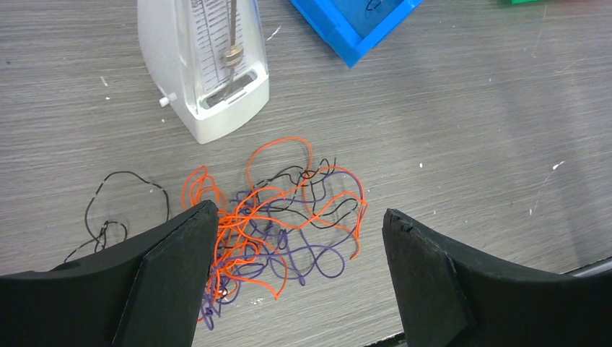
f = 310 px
(1) How far does the point at [198, 157] lie from the point of view of this shot? Answer in m. Reply in plain English.
Solution: Somewhere near 0.326 metres.
(2) How much extra depth does the point at [145, 157] have over the point at [151, 267]? Answer in m. Reply in plain English.
Solution: Around 0.229 metres, I think.
(3) Which object has the greater depth, the point at [434, 248] or the point at [326, 15]? Reply in plain English.
Solution: The point at [326, 15], it's more distant.
